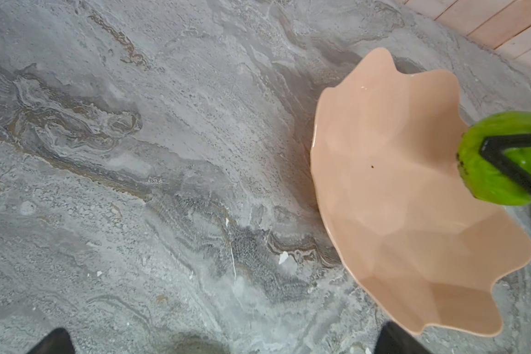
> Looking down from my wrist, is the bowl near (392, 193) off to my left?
Nope
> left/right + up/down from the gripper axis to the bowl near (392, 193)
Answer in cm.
It's 19.1 cm right and 9.1 cm down.
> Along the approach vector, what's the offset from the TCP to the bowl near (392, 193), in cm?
Around 23.1 cm to go.
